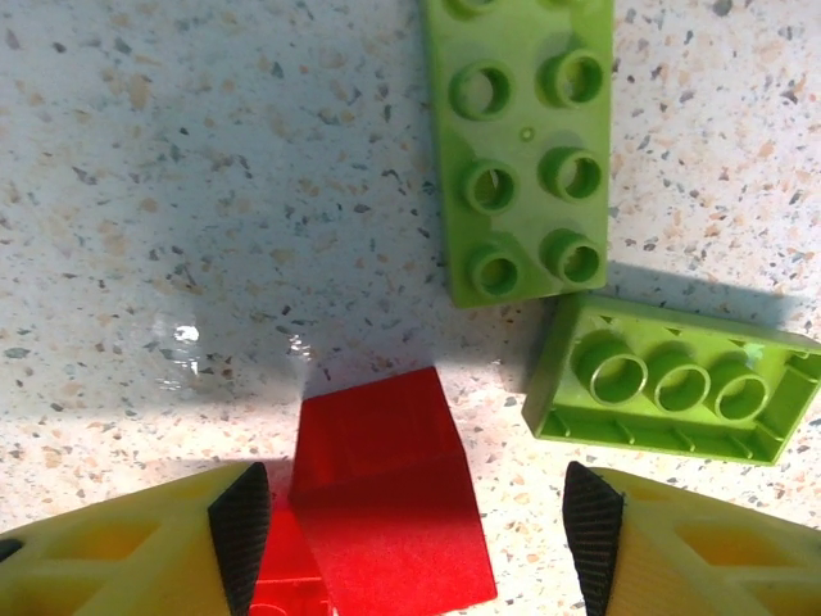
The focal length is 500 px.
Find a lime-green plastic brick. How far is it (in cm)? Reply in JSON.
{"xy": [631, 375], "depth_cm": 10.9}
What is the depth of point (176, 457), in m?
0.115
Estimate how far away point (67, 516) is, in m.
0.068
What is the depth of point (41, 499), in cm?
11.4
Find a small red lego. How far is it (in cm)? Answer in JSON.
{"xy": [382, 501], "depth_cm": 8.7}
